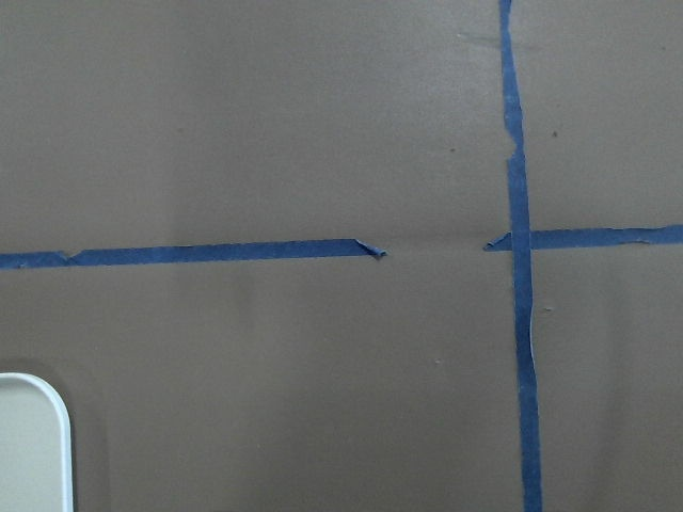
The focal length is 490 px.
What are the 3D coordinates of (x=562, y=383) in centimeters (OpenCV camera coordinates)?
(11.5, 6.8, 25.9)

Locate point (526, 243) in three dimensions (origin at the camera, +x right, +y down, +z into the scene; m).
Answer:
(0.099, -0.006, 0.266)

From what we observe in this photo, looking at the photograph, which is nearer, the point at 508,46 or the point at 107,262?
the point at 508,46

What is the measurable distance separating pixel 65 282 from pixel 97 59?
141mm

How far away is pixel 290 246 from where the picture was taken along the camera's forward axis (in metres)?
0.284

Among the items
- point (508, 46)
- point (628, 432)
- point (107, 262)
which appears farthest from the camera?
point (107, 262)

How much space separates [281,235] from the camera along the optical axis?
285mm

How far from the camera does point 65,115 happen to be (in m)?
0.309

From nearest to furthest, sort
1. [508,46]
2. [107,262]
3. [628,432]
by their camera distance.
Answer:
1. [628,432]
2. [508,46]
3. [107,262]

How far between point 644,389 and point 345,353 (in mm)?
156

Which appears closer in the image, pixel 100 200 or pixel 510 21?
pixel 510 21

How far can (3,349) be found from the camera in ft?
0.994

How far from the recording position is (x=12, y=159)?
312 millimetres

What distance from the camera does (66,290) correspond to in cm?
30.1

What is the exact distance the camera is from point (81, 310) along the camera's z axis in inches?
11.74

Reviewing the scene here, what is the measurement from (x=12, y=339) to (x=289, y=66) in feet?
0.780

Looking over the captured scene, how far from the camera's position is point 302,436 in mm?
275

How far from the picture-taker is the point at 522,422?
10.23 inches

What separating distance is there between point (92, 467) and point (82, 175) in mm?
176

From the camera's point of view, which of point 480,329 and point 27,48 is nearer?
point 480,329

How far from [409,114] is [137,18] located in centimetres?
18.2

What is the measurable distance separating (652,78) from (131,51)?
0.303 m

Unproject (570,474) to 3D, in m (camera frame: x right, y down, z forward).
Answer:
(0.118, 0.114, 0.255)
